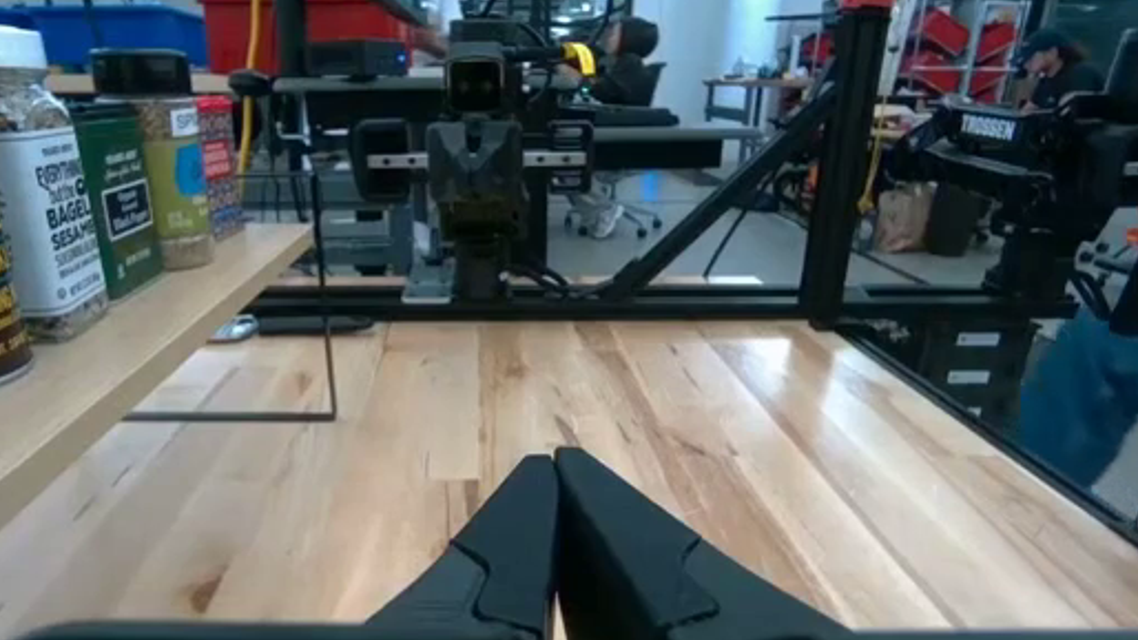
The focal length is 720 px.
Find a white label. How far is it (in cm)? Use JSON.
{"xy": [38, 182], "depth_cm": 25.2}
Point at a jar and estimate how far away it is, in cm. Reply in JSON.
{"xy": [18, 116], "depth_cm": 24.3}
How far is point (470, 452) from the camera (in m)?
0.503
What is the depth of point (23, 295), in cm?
25.9
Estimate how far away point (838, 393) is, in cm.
60.0
